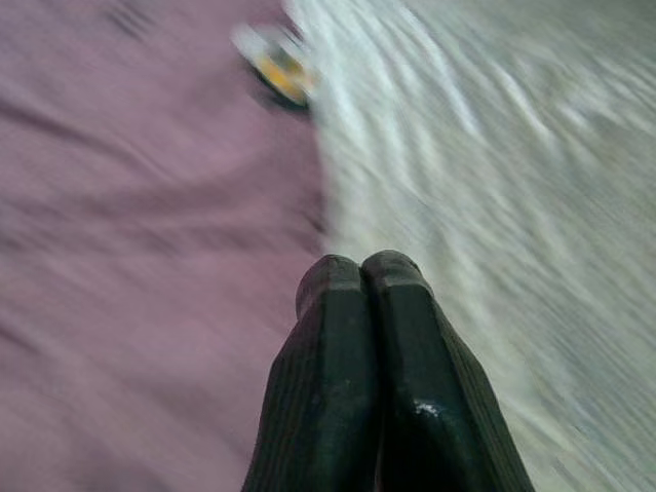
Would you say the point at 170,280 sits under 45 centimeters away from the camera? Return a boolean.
True

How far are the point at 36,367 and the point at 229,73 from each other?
Approx. 238 millimeters

